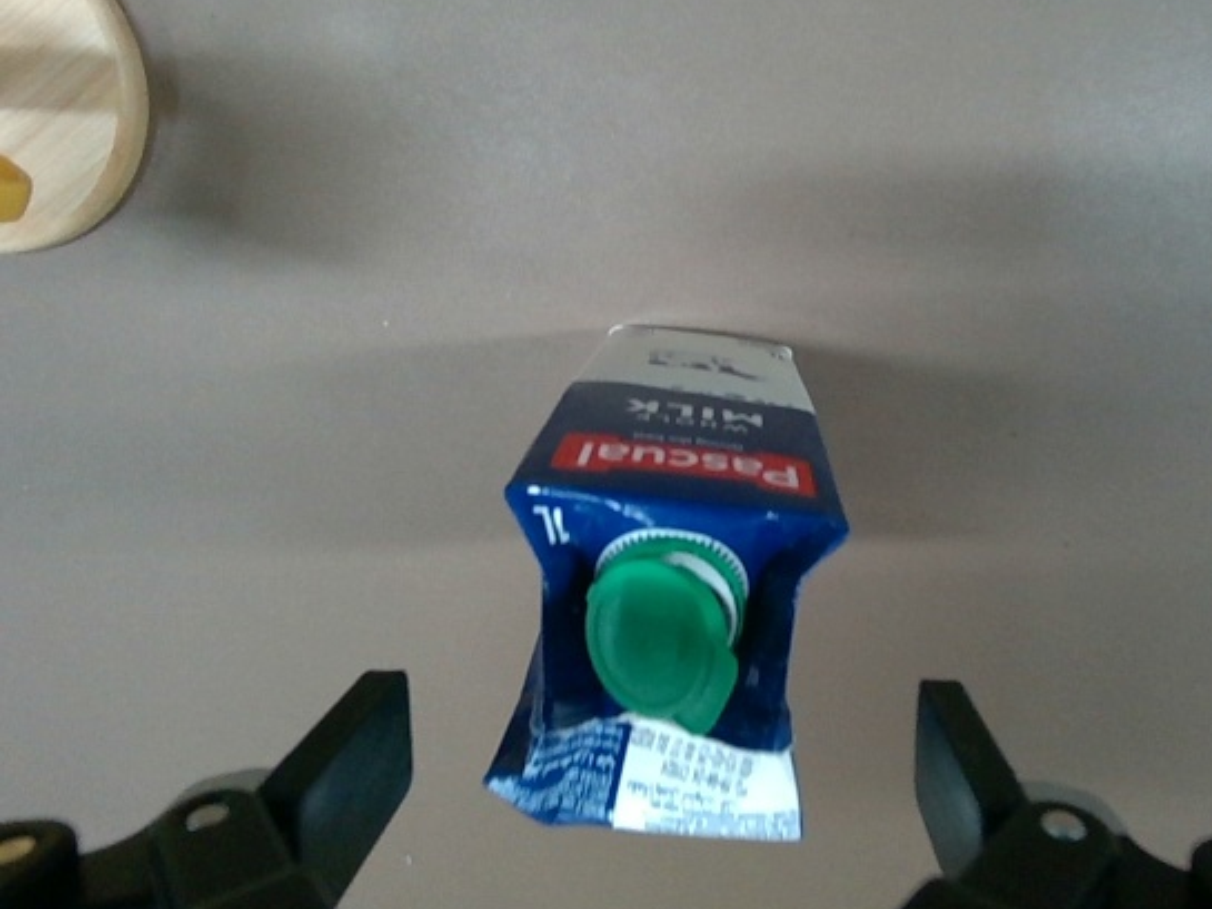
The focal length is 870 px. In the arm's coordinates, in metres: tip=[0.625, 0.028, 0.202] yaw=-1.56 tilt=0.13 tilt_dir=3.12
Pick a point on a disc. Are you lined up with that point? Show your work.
Disc: at (58, 83)
Spot straight below the gripper: (664, 724)
Offset right in the picture ≈ -0.232 m
Offset up in the picture ≈ 0.149 m
Picture right, in the arm's axes = (cos(yaw), sin(yaw)) = (cos(-1.56), sin(-1.56)) = (0.011, -1.000)
Picture up, in the arm's axes = (-sin(yaw), cos(yaw)) = (1.000, 0.011)
Move = offset right × picture right + offset up × picture up = -0.232 × (0.011, -1.000) + 0.149 × (1.000, 0.011) = (0.146, 0.234) m
Target = tip + move = (0.625, 0.028) + (0.146, 0.234) = (0.771, 0.262) m
Distance to move = √(0.146² + 0.234²) = 0.276 m
Lined up (within 0.02 m)? 0.276 ≥ 0.02, so no
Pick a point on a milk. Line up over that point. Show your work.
Milk: at (679, 525)
Spot straight below the gripper: (664, 724)
Offset right in the picture ≈ 0.003 m
Offset up in the picture ≈ 0.034 m
Picture right, in the arm's axes = (cos(yaw), sin(yaw)) = (cos(-1.56), sin(-1.56)) = (0.011, -1.000)
Picture up, in the arm's axes = (-sin(yaw), cos(yaw)) = (1.000, 0.011)
Move = offset right × picture right + offset up × picture up = 0.003 × (0.011, -1.000) + 0.034 × (1.000, 0.011) = (0.034, -0.003) m
Target = tip + move = (0.625, 0.028) + (0.034, -0.003) = (0.659, 0.025) m
Distance to move = √(0.034² + (-0.003)²) = 0.034 m
Lined up before moving (within 0.02 m)? 0.034 ≥ 0.02, so no
